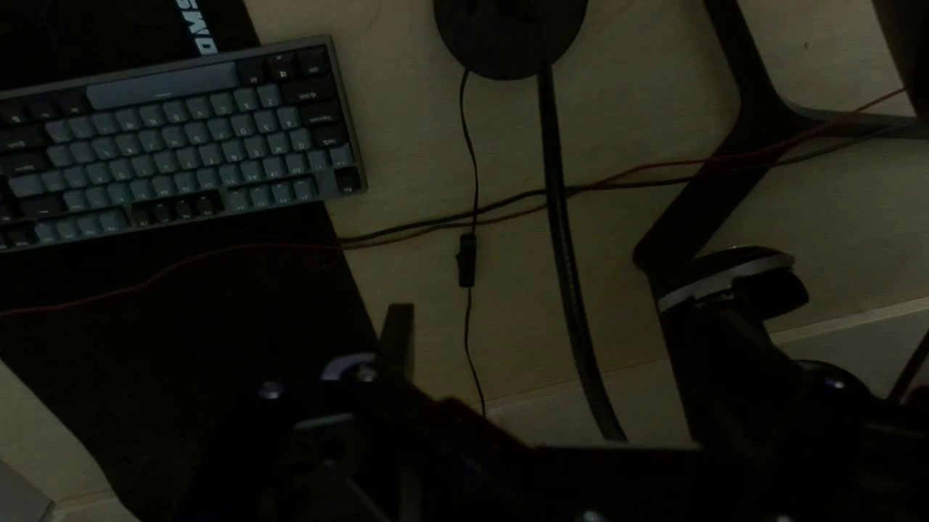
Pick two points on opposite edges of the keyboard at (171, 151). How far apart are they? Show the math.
Actual span ≈ 12.9 cm
Endpoints: (157, 65), (184, 222)
Apparent span = √((184 − 157)² + (222 − 65)²) = 159 px
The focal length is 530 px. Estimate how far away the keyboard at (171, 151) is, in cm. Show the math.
Depth = focal length × actual span / apparent span = 530 × 12.9 / 159 = 43.0 cm
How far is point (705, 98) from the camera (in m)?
0.489
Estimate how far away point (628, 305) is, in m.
0.614
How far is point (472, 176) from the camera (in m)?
0.511
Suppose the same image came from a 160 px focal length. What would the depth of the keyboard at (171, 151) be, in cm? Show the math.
Depth = focal length × actual span / apparent span = 160 × 12.9 / 159 = 13.0 cm
